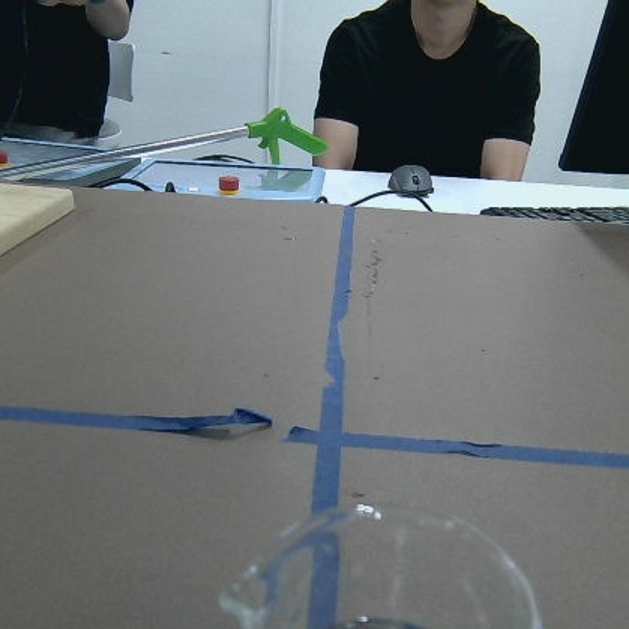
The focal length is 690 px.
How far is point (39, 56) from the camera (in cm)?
148.6
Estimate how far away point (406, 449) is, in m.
0.293
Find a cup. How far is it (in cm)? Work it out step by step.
Pixel: (379, 614)
Endpoints: (231, 613), (538, 613)
Apparent span = 538 - 231 = 307 px
Physical span ≈ 9.0 cm
Depth = focal length * physical span / apparent span = 690 * 9.0 / 307 = 20.2 cm
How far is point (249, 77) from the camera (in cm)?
239.7
